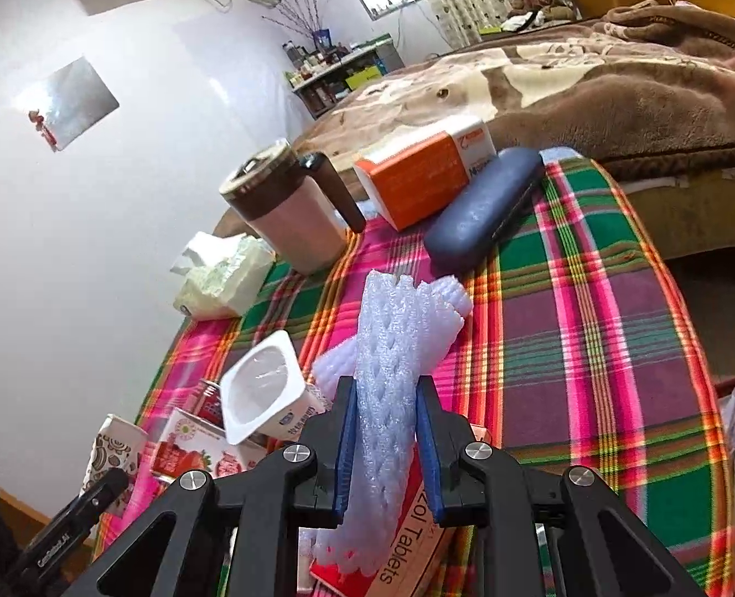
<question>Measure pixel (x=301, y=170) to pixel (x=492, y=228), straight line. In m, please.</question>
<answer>0.170 meters</answer>
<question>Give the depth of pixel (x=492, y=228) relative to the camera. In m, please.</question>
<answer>0.244 meters</answer>
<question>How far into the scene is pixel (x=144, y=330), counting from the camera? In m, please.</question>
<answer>1.182 meters</answer>
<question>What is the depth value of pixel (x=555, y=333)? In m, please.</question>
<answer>0.177 meters</answer>
